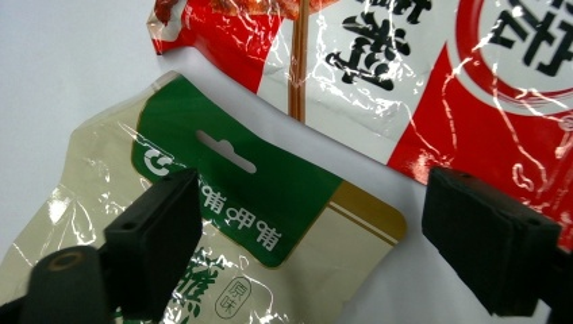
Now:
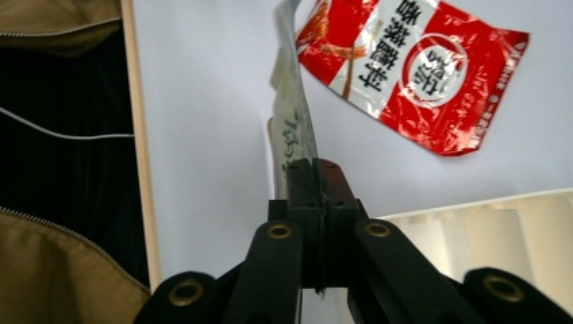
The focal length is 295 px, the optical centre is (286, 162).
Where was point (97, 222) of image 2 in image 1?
out of view
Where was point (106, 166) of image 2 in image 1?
out of view
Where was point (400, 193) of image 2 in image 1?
out of view
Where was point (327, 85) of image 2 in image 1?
[253, 91]
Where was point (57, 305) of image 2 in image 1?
out of view
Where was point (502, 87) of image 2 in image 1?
out of view
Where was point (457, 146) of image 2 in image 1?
out of view
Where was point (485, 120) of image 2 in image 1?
out of view
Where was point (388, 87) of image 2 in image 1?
[414, 71]
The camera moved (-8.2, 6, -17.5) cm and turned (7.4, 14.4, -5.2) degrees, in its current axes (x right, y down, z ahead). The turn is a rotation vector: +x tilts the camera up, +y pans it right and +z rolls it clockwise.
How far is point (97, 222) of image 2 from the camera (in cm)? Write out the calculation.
In image 1: out of view, so can't triangulate
Depth ≈ 31.1 cm
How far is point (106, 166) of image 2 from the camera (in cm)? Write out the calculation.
In image 1: out of view, so can't triangulate
Depth ≈ 31.7 cm
